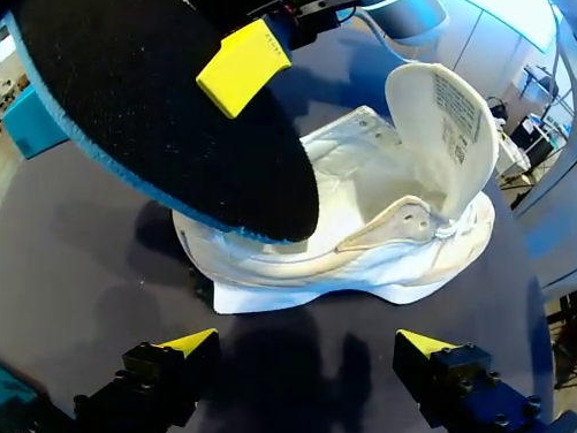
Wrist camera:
1. How far does the surface at (496, 289) lie from the point of view of this shot? Use a full sentence.
From the lens, the surface at (496, 289) is about 0.197 m away.
2. Work out whether the surface at (468, 319) or the surface at (281, 174) is the more distant one. Use a full sentence.
Ranking the surface at (468, 319) and the surface at (281, 174) by depth, the farther comes out as the surface at (468, 319).
3. What is the depth value of the surface at (237, 375)? Use a full sentence.
The surface at (237, 375) sits 0.152 m from the camera.
